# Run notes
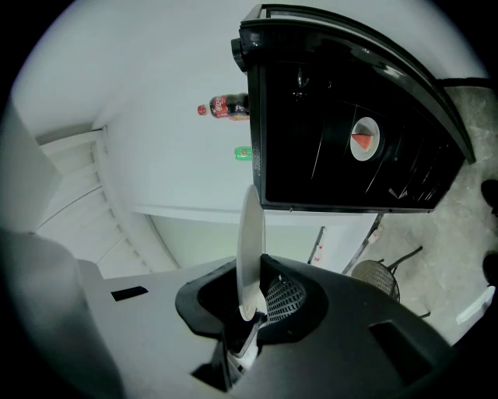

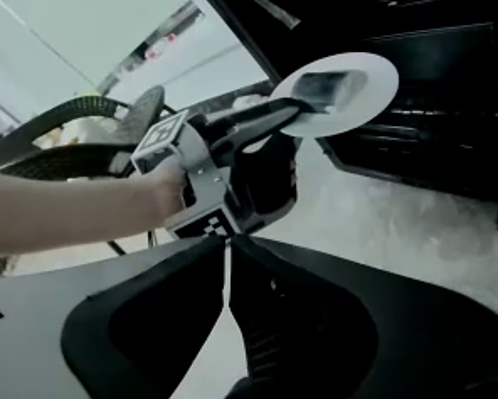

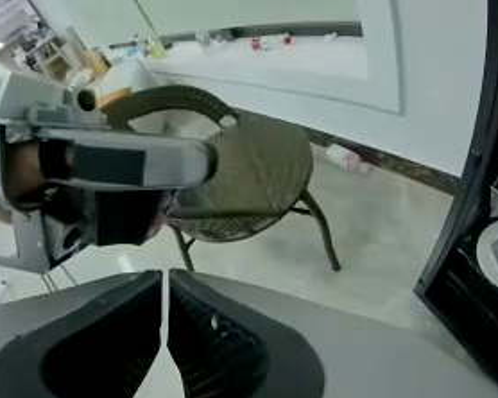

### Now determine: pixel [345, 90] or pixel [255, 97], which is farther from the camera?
pixel [255, 97]

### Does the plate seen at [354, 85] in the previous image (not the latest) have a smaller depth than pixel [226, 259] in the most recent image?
yes

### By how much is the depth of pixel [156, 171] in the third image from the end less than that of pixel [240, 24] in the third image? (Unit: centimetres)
39.8 cm

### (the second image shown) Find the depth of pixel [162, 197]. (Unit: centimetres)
23.6 cm

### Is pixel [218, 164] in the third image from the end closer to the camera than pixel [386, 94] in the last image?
yes

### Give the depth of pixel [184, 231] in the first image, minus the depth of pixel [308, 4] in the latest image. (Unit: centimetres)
34.4 cm

